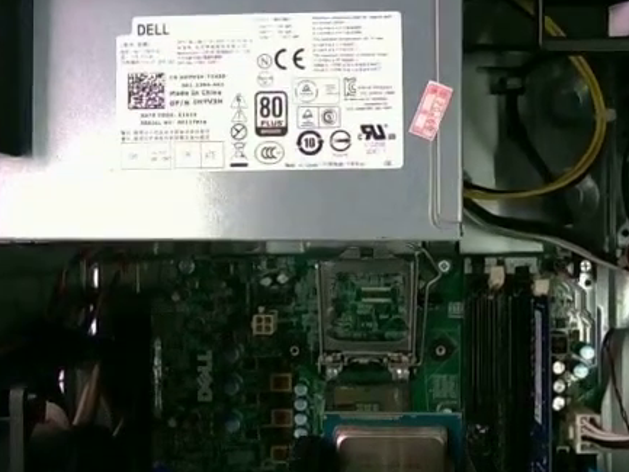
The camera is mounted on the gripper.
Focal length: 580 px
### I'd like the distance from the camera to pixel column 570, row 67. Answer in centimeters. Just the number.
29.6

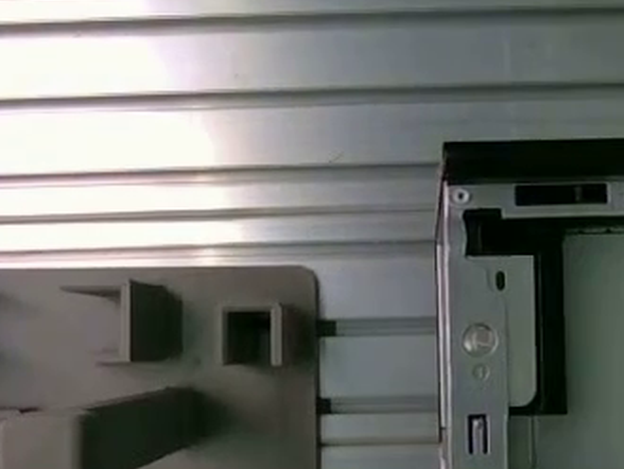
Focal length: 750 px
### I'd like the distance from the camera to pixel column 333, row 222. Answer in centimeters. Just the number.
39.2

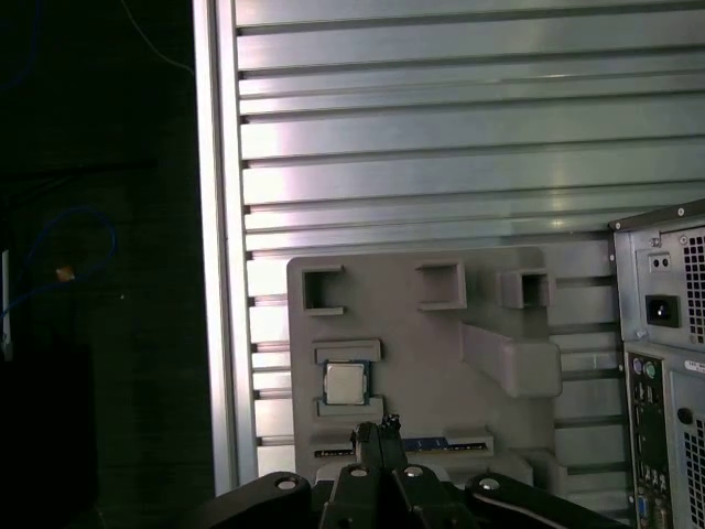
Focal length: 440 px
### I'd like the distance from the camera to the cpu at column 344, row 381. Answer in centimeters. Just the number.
35.5

